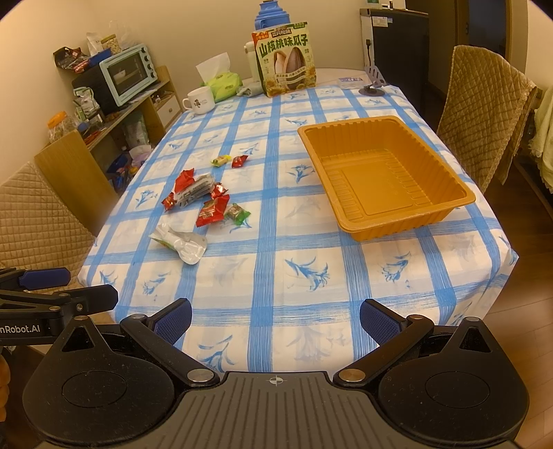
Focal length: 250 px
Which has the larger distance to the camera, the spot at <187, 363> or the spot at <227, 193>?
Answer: spot at <227, 193>
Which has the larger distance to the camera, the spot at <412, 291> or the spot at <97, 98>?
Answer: spot at <97, 98>
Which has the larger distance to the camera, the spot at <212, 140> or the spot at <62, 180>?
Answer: spot at <62, 180>
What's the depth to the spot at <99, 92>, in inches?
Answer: 37.7
